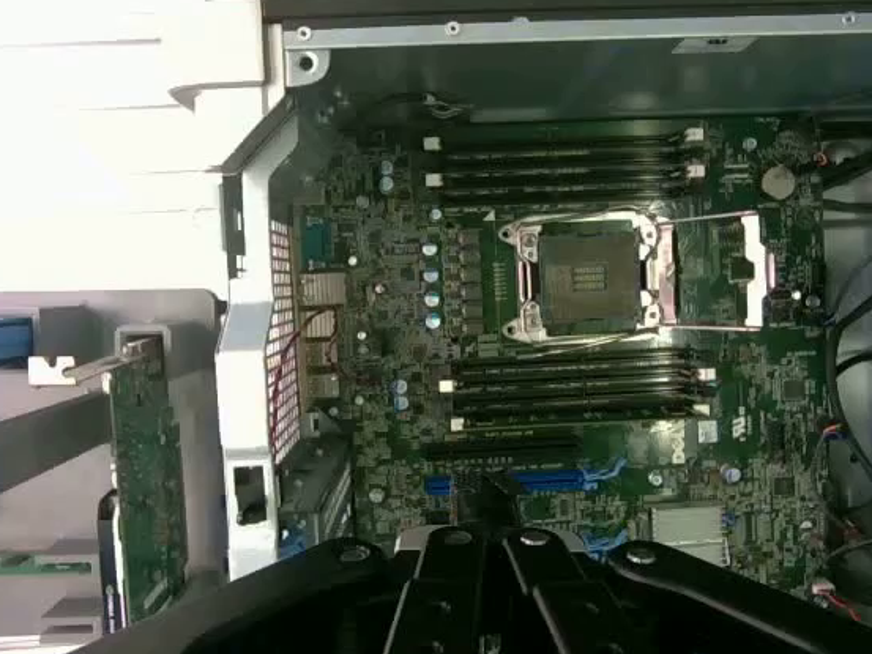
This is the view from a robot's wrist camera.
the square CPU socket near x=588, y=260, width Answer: 57 mm
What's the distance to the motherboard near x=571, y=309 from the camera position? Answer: 360 mm
